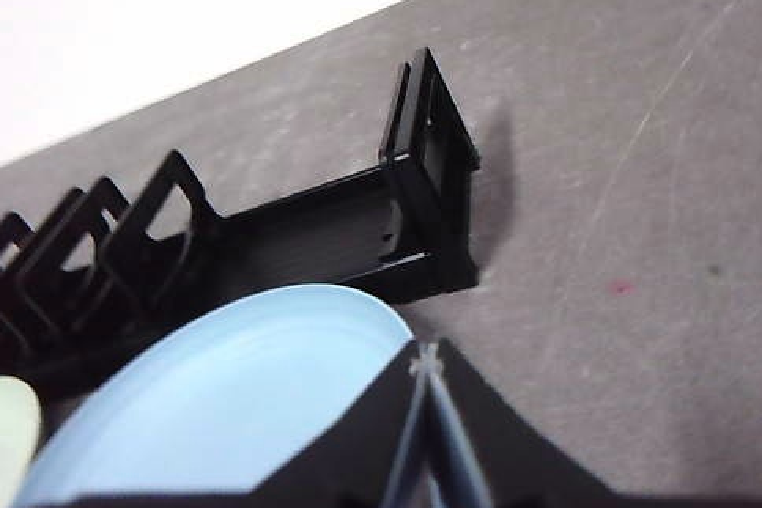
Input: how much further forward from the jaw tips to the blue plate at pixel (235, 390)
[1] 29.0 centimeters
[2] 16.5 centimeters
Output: [2]
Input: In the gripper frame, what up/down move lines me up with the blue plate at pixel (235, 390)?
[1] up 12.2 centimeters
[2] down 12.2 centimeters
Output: [2]
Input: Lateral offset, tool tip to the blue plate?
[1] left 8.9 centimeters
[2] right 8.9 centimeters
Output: [1]
